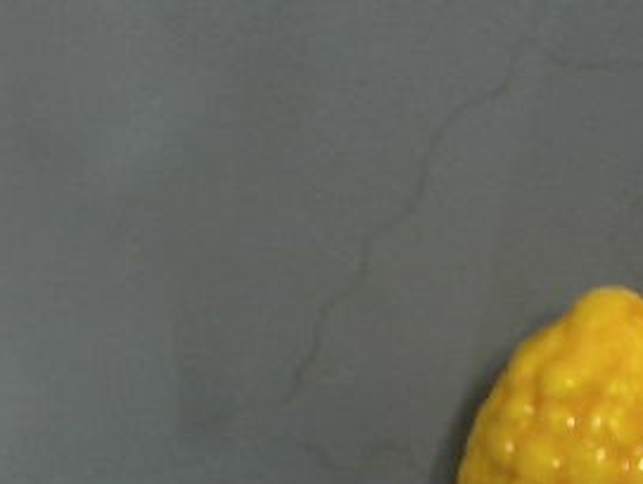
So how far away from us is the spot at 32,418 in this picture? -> 18.1cm
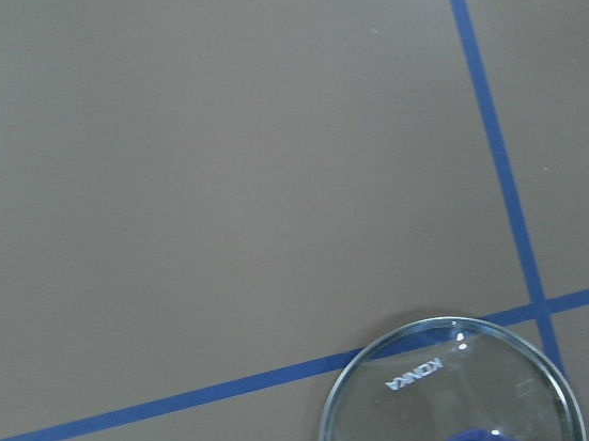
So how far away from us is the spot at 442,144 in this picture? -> 33.4cm
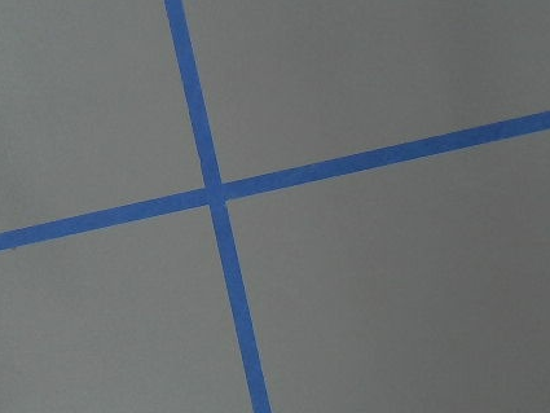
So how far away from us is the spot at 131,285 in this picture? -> 35.1cm
